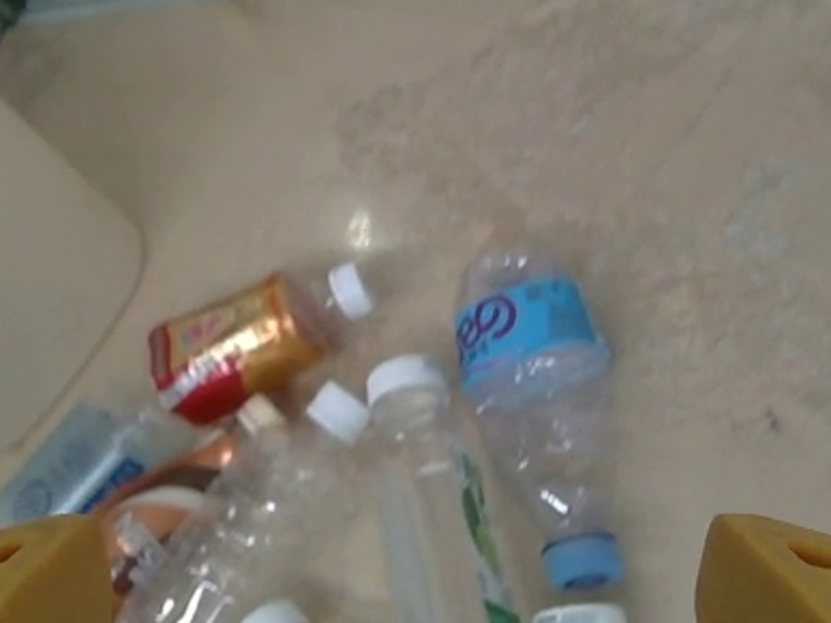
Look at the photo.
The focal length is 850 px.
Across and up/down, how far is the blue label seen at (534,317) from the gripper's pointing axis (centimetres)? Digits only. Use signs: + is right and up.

(+6.1, -13.7)

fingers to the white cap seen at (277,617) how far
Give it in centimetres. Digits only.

34.0

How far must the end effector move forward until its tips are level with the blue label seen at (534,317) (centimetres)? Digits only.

27.5

